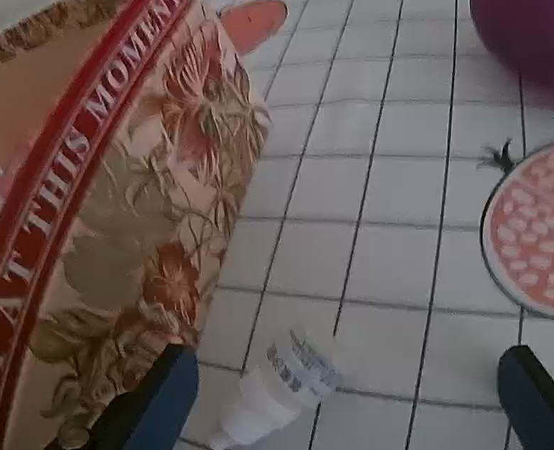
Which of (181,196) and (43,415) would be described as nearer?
(43,415)

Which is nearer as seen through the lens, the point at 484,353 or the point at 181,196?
the point at 484,353

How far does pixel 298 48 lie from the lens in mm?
222

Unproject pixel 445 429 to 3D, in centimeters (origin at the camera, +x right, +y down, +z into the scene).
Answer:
(4.9, 6.2, 11.3)

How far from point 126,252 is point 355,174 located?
92 mm

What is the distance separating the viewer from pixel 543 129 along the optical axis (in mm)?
145

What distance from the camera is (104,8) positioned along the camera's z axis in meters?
0.153

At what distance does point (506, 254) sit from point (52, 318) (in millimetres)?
139

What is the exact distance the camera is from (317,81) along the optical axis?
0.665 ft

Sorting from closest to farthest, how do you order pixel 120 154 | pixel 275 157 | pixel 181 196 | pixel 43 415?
pixel 43 415 → pixel 120 154 → pixel 181 196 → pixel 275 157

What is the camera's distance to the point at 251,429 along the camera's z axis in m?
0.120

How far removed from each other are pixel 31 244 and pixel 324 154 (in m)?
0.121

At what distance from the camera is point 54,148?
0.331 ft

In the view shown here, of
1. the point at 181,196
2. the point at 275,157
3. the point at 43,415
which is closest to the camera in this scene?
the point at 43,415

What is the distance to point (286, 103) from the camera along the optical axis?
0.669 ft

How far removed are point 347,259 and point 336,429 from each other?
0.059 m

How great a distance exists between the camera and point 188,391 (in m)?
0.104

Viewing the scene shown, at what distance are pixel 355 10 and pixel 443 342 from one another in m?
0.185

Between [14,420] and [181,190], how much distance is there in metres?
0.090

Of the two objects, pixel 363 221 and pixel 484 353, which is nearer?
pixel 484 353

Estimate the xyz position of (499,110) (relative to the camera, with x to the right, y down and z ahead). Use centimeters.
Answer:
(8.9, -4.7, 15.7)

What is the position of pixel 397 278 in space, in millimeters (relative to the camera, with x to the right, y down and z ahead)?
(40, 18, 143)

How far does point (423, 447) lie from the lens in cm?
11.3
